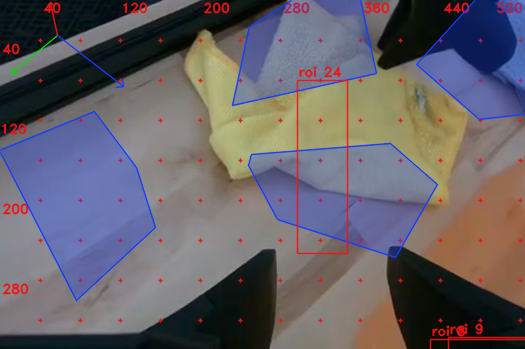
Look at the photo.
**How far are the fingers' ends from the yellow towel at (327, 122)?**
Approx. 201 millimeters

